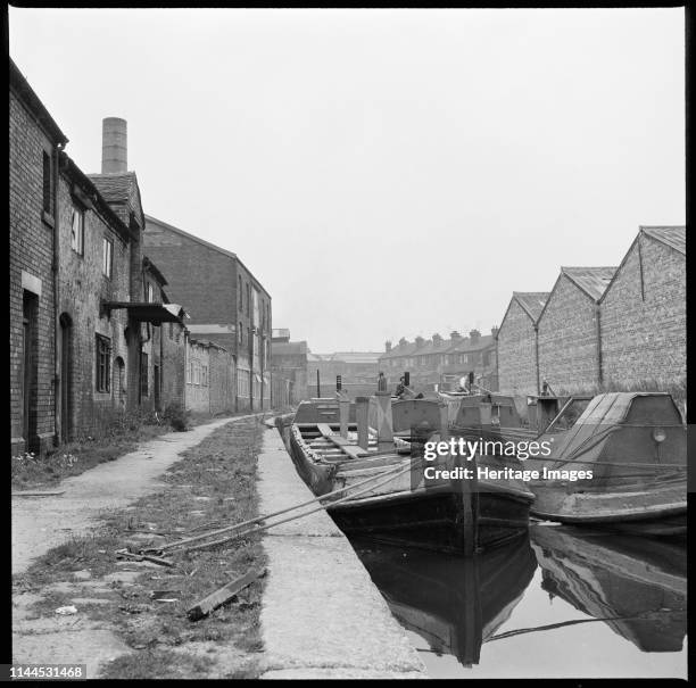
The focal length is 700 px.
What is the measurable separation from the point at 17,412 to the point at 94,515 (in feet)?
12.2

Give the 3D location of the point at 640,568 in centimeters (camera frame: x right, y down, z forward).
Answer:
(343, 262, 816)

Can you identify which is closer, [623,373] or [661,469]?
[661,469]

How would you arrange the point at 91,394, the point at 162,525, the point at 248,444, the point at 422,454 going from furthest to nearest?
1. the point at 248,444
2. the point at 91,394
3. the point at 422,454
4. the point at 162,525

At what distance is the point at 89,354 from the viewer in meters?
14.2

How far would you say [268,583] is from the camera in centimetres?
477

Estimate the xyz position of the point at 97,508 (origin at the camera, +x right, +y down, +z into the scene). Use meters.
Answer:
(-2.64, 1.74, 7.35)

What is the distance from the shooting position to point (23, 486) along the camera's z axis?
8.71m

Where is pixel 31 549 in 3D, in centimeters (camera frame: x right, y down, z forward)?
(-249, 162, 548)

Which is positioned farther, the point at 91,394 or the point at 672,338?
the point at 672,338

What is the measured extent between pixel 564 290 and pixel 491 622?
27.6 metres

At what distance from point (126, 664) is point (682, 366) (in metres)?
22.0

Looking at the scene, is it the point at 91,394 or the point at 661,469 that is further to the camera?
the point at 91,394

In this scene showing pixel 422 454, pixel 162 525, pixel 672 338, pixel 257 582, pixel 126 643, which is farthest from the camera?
pixel 672 338

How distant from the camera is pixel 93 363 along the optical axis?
1455 cm

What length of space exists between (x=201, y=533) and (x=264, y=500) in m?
1.86

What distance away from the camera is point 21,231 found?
33.1 ft

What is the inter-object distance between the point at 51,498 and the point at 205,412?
23.7 m

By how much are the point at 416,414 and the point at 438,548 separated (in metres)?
9.39

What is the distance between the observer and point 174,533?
6.28 m

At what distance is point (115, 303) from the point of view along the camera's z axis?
15.9m

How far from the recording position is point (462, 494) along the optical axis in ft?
25.8

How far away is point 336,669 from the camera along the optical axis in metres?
3.42
